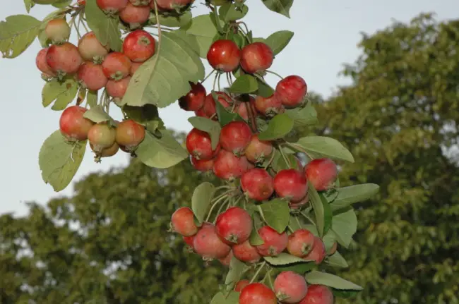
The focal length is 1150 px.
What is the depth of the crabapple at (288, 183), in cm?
80.1
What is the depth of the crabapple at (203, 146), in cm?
82.6
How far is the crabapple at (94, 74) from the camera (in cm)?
80.5
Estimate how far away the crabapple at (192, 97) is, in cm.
83.7
